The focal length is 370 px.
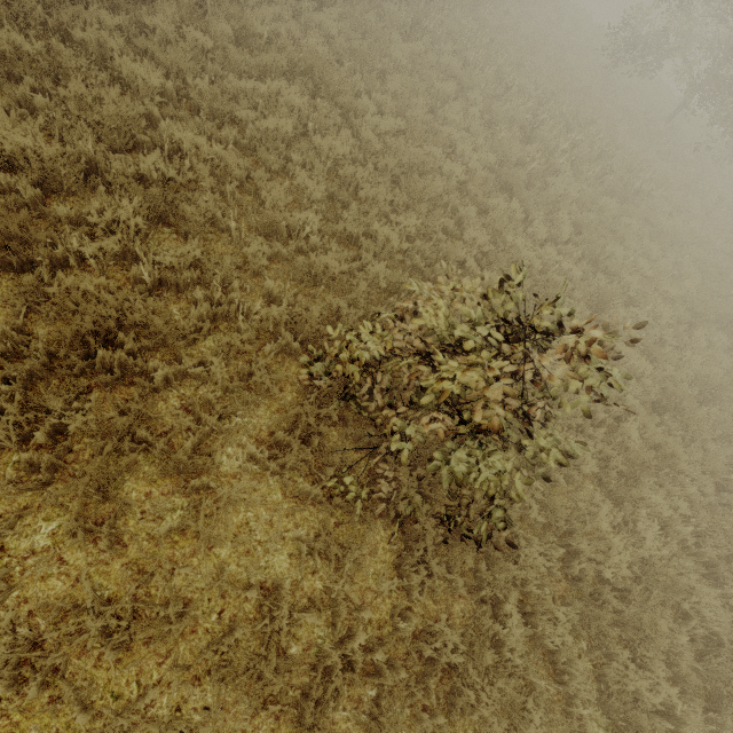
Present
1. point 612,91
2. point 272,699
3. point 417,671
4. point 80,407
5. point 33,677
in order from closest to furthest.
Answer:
point 33,677, point 272,699, point 80,407, point 417,671, point 612,91

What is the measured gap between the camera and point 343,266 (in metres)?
5.23

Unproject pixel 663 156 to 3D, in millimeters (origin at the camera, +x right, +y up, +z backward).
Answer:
(14001, 9901, -17266)

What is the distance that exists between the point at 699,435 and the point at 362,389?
287 inches

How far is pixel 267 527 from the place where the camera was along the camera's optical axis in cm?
378

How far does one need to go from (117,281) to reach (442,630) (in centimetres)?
531

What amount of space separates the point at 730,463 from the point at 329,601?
8.14 meters

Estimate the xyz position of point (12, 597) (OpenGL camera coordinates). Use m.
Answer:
(-2.77, -1.80, -2.86)

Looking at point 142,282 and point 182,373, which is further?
point 142,282

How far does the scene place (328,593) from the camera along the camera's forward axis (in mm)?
3689

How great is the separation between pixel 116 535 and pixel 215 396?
1.57 metres

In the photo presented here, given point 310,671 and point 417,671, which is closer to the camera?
point 310,671

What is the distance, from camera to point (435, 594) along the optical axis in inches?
158

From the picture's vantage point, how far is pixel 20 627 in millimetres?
2691

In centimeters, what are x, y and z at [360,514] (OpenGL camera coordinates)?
(-7, -169, -418)

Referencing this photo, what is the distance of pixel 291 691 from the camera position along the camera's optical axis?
3.24m

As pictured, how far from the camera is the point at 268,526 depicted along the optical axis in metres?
3.79

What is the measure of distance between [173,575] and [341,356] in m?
2.52

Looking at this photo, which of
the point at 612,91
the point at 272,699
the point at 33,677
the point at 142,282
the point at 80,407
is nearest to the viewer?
the point at 33,677

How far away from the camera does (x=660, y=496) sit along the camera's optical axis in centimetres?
546

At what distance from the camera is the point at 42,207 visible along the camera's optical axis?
430 cm

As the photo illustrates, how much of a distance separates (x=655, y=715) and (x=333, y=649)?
4.04 meters

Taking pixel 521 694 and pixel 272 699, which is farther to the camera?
pixel 521 694
